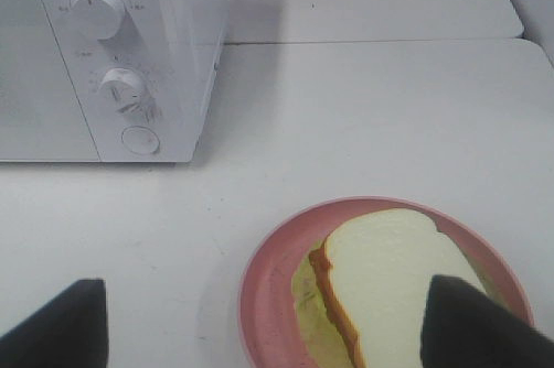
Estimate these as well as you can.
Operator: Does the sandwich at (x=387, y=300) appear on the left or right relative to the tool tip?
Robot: right
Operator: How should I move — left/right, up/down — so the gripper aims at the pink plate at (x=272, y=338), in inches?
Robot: 0.4 to the right / 7.5 down
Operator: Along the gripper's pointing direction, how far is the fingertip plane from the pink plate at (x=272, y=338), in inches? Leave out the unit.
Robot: 9.4
